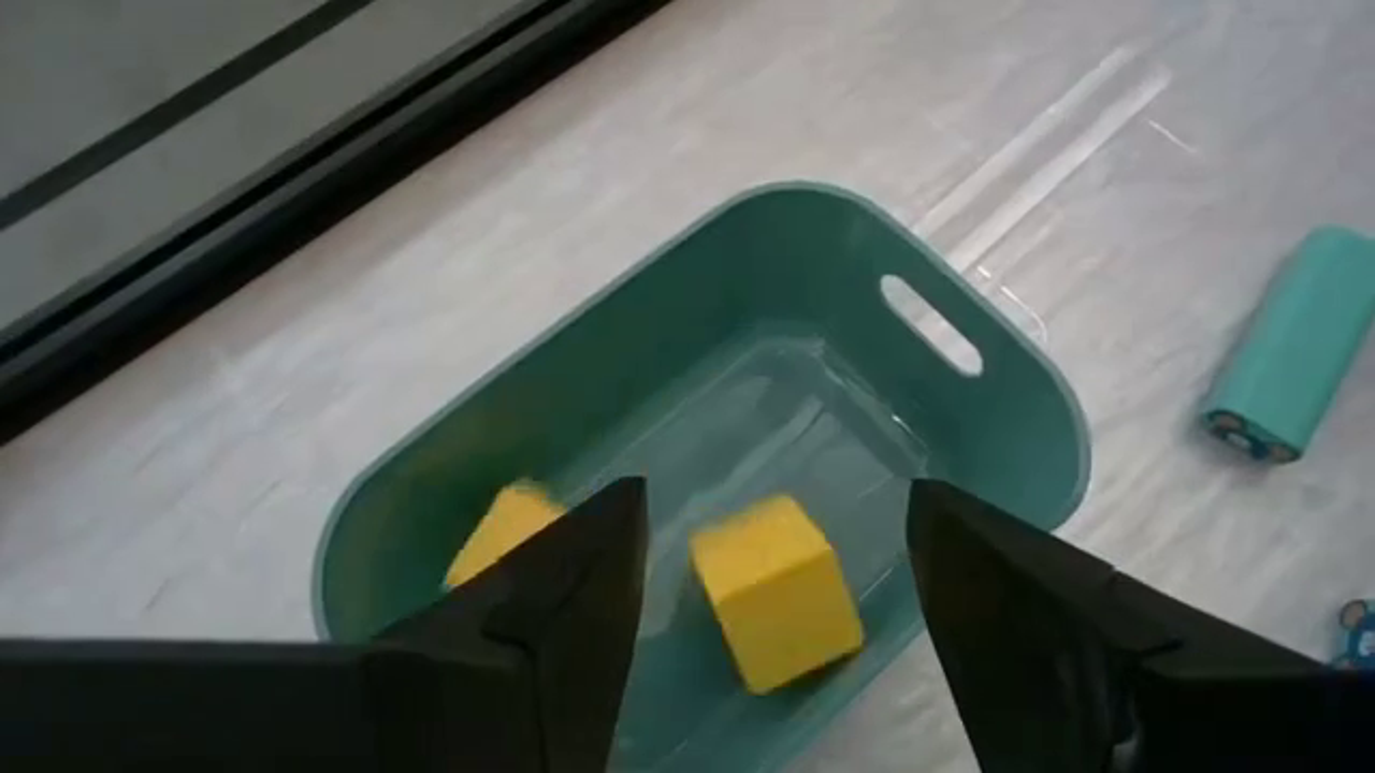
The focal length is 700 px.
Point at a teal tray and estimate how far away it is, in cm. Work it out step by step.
Position in the image: (1010, 409)
Opposite edges: (544, 334), (858, 693)
Size in the image = √((858 - 544)² + (693 - 334)²) = 477 px
Physical size ≈ 10.9 cm
Depth = focal length × physical size / size in the image = 700 × 10.9 / 477 = 16.0 cm
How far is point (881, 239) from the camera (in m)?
0.170
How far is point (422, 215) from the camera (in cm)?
25.0
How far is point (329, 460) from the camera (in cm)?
22.0
